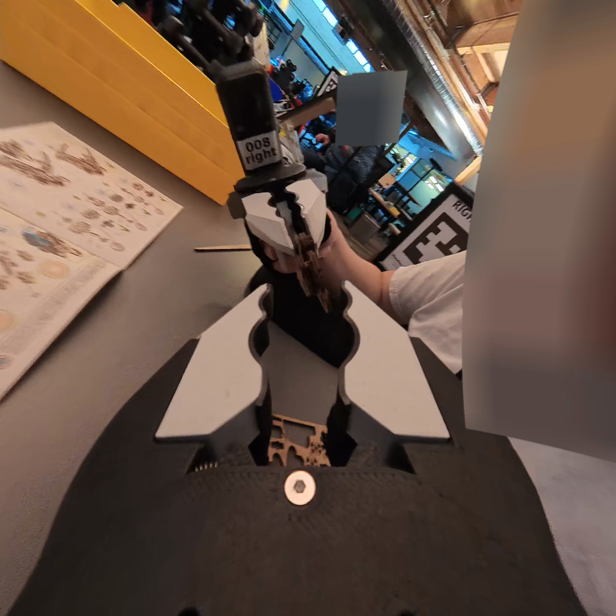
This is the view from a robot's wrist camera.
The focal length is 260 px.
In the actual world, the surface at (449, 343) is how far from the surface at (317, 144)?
3.094 m
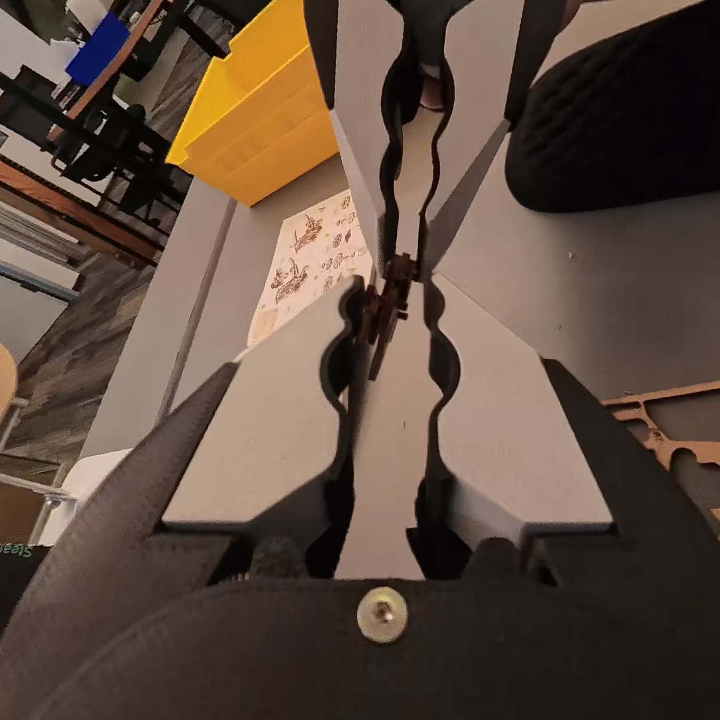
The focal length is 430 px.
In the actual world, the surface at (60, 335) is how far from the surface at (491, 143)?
4.325 m
